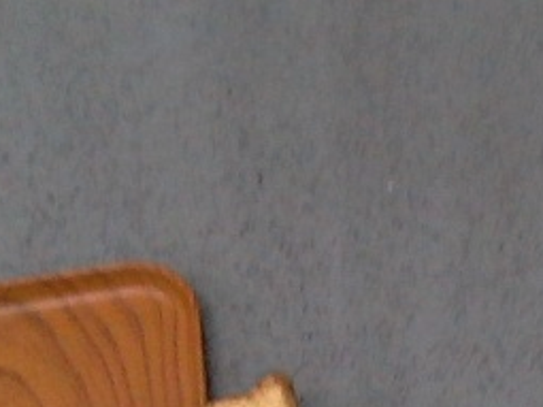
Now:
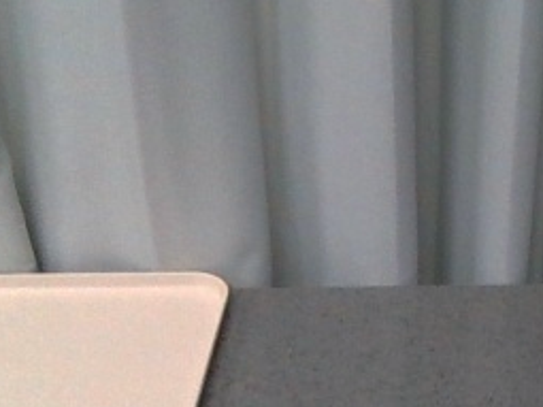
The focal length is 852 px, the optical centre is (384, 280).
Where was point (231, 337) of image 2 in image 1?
out of view
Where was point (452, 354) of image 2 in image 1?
[246, 63]
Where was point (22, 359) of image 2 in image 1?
out of view
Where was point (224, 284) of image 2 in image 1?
out of view
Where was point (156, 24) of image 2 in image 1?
out of view
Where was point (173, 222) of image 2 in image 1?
out of view
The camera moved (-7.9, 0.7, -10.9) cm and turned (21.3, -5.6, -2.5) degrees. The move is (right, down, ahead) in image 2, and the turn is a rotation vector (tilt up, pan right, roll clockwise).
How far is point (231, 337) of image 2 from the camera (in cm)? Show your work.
Match in image 1: out of view, so can't triangulate
Depth by eye ≈ 64.6 cm
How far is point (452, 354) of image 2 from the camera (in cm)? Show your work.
Match in image 1: (246, 63)
Lens distortion: small
Without the rotation = (246, 63) rotated by (-21.3, 5.6, 2.5) degrees = (336, 382)
Shift in x = 336 - 452 = -116 px
Pixels from centre = 336 - 384 = -48 px
Depth = (focal length · move right - pixels from centre · move ahead) / shift = (852 · (-7.9) - (-48) · (-10.9)) / (-116) = (-6730.8 - 523.2) / (-116) = -7254 / (-116) = 62.5 cm
